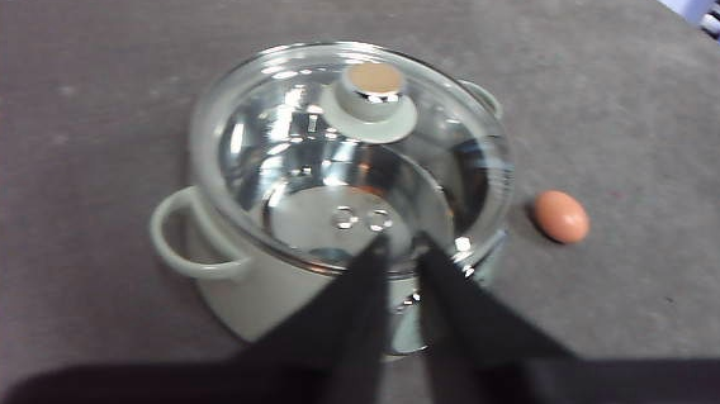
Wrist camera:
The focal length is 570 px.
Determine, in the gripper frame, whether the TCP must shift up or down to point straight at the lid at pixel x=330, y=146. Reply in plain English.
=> In the gripper's frame, pointing straight at the lid at pixel x=330, y=146 requires the gripper to move down.
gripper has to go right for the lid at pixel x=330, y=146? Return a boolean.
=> False
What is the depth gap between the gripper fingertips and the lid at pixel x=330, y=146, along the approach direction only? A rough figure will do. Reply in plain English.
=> The approach depth from the fingertips to the lid at pixel x=330, y=146 is about 14 in.
